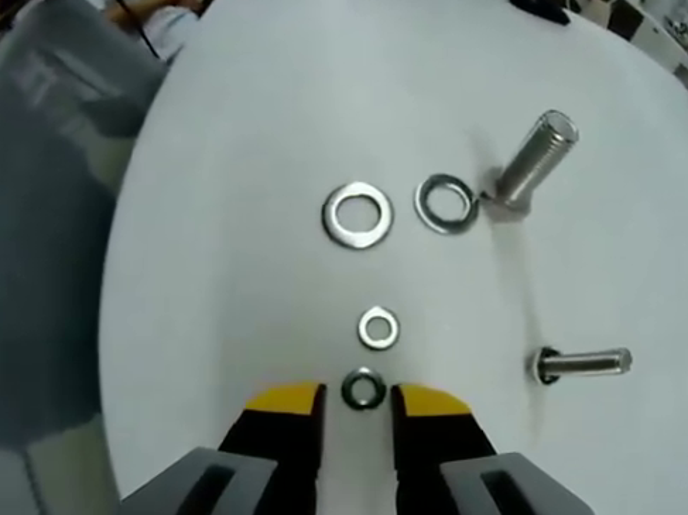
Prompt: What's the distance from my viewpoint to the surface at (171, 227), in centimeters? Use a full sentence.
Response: The camera is separated from the surface at (171, 227) by 15.0 cm.

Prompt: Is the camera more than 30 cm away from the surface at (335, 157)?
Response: no

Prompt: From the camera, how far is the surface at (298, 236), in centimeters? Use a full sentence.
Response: From the viewpoint of this photo, the surface at (298, 236) is 14.5 cm away.

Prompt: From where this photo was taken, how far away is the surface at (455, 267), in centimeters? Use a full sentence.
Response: Looking through the camera, the surface at (455, 267) is about 13.8 cm away.

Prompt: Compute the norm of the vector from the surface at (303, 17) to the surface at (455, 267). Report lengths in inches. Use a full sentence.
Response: The surface at (303, 17) and the surface at (455, 267) sit about 10.8 in from each other.

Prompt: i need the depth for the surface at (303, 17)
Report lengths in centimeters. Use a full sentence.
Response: The depth of the surface at (303, 17) is 22.5 cm.

